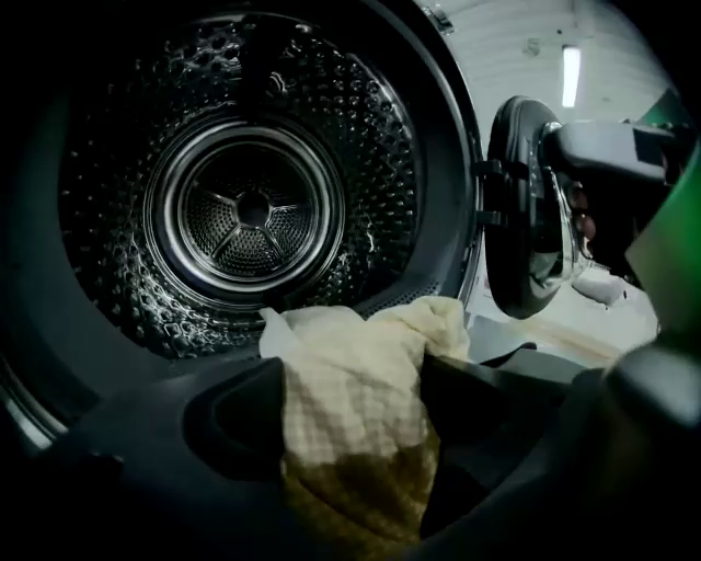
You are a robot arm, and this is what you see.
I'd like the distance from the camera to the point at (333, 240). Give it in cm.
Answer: Approximately 54.9 centimetres.
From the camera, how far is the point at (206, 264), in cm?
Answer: Approximately 36.8 centimetres.
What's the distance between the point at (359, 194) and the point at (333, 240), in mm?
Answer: Approximately 173 millimetres.
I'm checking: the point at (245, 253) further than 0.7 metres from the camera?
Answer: No.
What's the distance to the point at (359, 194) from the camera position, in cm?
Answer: Approximately 47.6 centimetres.
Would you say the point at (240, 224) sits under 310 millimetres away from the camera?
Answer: No.
